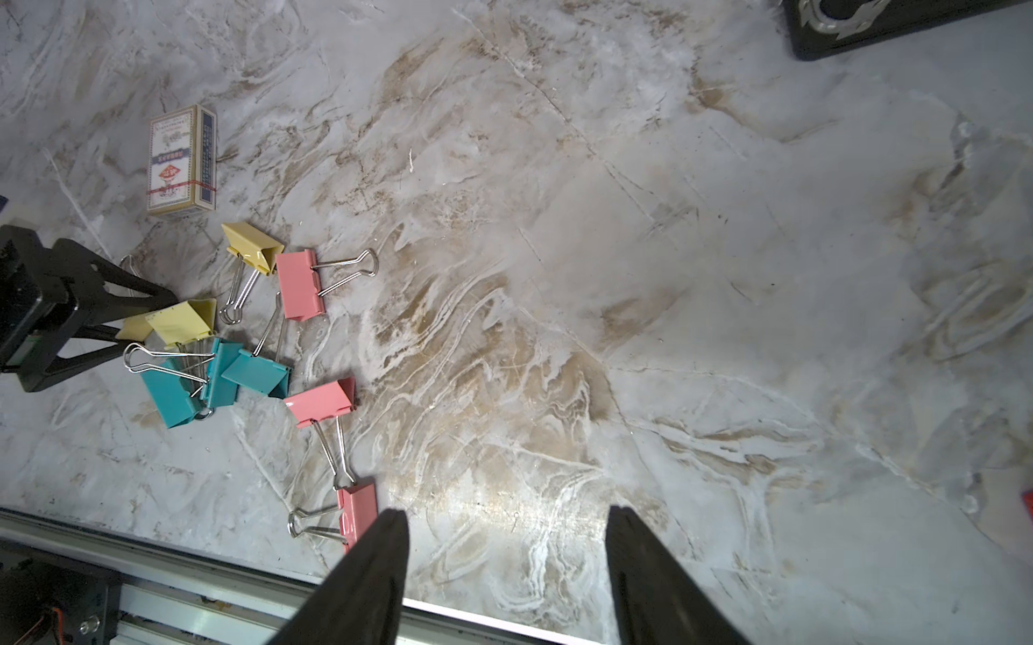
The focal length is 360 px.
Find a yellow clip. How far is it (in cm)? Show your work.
Pixel: (184, 323)
Edges: (179, 303), (189, 341)
Size in pixels = √((189 − 179)² + (341 − 303)²) = 39 px
Actual size ≈ 3.2 cm
Depth = focal length × actual size ÷ size in pixels = 360 × 3.2 ÷ 39 = 29.5 cm
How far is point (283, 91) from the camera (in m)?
0.322
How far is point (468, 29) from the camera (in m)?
0.280
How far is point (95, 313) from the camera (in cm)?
25.9
